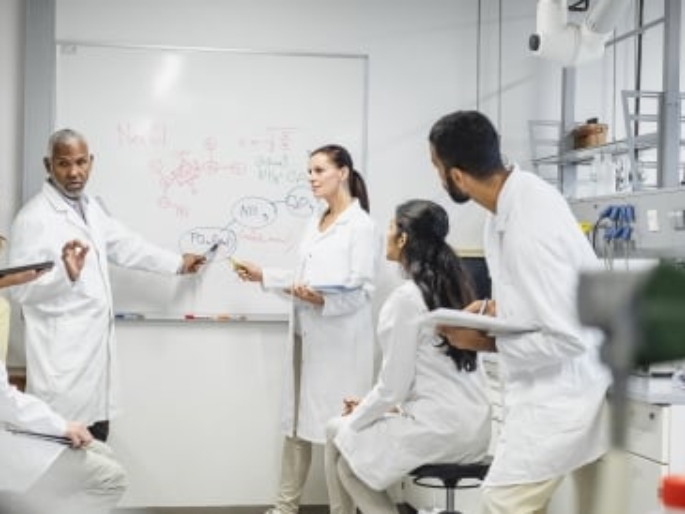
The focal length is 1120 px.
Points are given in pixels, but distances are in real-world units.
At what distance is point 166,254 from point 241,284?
0.34m

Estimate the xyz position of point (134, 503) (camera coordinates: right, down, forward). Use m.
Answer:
(-0.82, 0.97, 4.36)

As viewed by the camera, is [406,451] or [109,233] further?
[109,233]

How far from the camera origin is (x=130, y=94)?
4380mm

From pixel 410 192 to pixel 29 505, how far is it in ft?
9.98

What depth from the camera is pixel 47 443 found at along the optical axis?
265 centimetres

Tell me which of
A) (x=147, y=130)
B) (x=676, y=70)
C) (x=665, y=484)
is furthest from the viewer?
(x=147, y=130)

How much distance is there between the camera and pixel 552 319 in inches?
103

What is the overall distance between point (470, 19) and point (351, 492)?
2.21 metres

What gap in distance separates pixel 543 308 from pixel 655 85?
7.99ft

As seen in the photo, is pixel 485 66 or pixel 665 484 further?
pixel 485 66

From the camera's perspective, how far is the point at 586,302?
447 millimetres

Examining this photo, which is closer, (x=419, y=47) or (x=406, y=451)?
(x=406, y=451)

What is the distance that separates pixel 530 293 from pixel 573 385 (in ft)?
0.83

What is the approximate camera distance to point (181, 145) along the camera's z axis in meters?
4.41

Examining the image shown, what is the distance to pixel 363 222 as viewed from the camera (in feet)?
13.3

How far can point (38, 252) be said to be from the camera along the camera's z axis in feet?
12.8

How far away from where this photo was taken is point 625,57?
4.78 metres

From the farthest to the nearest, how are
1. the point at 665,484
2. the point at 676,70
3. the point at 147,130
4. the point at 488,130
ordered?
the point at 147,130 → the point at 676,70 → the point at 488,130 → the point at 665,484

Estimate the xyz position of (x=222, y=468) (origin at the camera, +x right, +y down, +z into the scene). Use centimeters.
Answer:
(-48, 84, 444)

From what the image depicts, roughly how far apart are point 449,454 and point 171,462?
63.3 inches

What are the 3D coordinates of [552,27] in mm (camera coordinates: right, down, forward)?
(623, -681, 3337)

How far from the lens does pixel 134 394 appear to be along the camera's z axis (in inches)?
172
